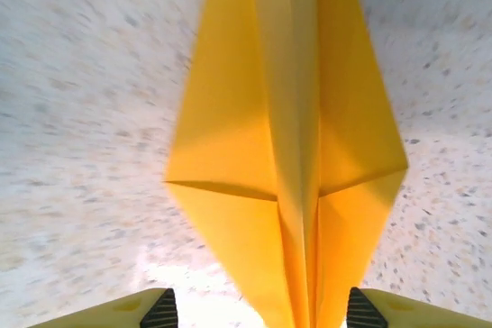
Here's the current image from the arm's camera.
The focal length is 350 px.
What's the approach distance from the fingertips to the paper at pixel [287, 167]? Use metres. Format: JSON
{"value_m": 0.074}
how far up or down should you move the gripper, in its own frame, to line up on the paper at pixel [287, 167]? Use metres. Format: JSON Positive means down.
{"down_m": -0.006}
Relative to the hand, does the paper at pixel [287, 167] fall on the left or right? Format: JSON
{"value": "right"}
